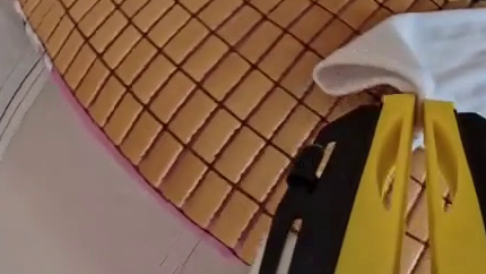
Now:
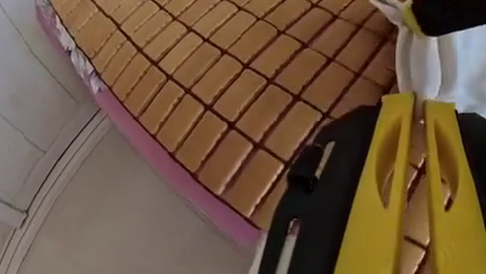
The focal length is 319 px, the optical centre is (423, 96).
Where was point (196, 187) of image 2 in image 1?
[139, 178]
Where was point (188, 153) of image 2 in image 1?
[130, 147]
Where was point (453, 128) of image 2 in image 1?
on the gripper
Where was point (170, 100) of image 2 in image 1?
[113, 95]
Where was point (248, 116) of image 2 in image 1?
[178, 119]
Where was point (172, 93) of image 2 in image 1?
[115, 89]
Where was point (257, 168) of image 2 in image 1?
[187, 167]
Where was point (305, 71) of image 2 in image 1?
[231, 77]
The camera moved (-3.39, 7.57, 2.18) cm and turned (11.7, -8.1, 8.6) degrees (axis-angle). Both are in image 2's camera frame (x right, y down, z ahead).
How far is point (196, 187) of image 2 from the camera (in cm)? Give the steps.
Same point in image 1: (139, 178)
Lens distortion: too large to triangulate
Estimated depth ~ 17.6 cm
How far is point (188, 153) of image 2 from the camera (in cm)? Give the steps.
Same point in image 1: (130, 147)
Lens distortion: too large to triangulate
Estimated depth ~ 18.2 cm
